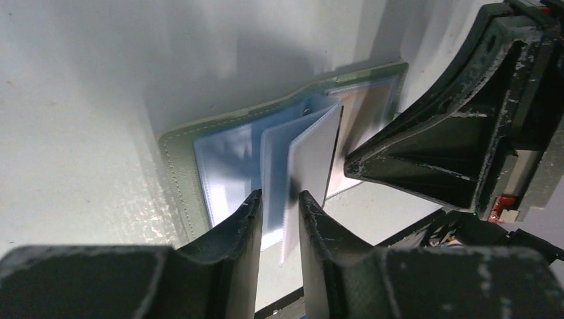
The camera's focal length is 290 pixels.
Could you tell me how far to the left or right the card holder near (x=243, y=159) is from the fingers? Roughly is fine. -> It comes to 20 mm to the left.
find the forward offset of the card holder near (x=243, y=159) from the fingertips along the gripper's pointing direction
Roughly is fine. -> Still 19 mm.
